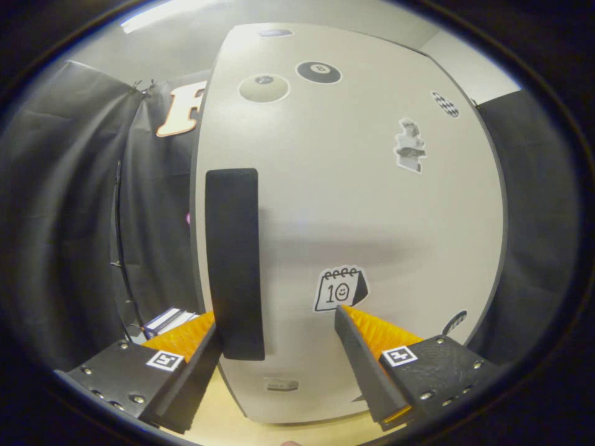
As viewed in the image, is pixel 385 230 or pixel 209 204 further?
pixel 385 230

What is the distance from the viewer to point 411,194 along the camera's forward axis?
0.511 feet

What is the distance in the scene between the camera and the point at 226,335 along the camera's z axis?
0.105 metres

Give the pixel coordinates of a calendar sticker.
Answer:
(340, 288)

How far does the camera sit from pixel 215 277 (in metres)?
0.104

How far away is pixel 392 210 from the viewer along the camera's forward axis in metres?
0.153

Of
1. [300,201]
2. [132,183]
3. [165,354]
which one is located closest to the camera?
[165,354]

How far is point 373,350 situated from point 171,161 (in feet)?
2.496

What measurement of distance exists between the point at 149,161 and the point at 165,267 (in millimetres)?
443

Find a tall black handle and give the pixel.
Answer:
(232,260)

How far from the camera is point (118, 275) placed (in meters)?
0.516

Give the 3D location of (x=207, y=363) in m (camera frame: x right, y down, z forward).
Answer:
(-0.047, 0.087, 0.076)

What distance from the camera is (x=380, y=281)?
15.1cm

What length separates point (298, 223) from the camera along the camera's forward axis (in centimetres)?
14.2

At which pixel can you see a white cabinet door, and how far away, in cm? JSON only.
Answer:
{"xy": [353, 204], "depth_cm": 14.8}

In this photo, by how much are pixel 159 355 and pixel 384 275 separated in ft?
0.546

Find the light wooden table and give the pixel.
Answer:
(229,421)

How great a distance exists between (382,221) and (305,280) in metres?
0.079

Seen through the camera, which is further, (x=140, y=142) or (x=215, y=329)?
(x=140, y=142)

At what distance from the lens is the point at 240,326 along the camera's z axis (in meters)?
0.107

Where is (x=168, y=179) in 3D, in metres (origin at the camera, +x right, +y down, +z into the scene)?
(-0.433, -0.174, 0.579)
